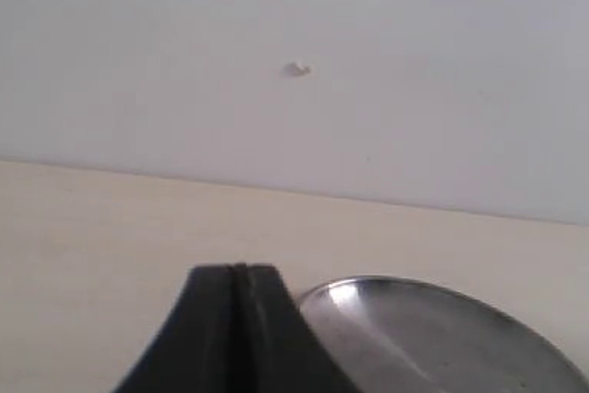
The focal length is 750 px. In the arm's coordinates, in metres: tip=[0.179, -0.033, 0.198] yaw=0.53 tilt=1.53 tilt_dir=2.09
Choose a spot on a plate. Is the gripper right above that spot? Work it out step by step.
Plate: pixel (464, 373)
Going straight down, the gripper lands: below the image
Gap right in the image ≈ 0.193 m
Gap up in the image ≈ 0.295 m
Image right, in the arm's axes = (cos(yaw), sin(yaw)) = (cos(0.53), sin(0.53)) = (0.863, 0.506)
Image up, in the arm's axes = (-sin(yaw), cos(yaw)) = (-0.506, 0.863)
Move = gap right × image right + gap up × image up = 0.193 × (0.863, 0.506) + 0.295 × (-0.506, 0.863) = (0.017, 0.352) m
Goal = tip + move = (0.179, -0.033) + (0.017, 0.352) = (0.196, 0.319) m
Distance to move = √(0.017² + 0.352²) = 0.352 m
Lined up (within 0.02 m)? 0.352 ≥ 0.02, so no
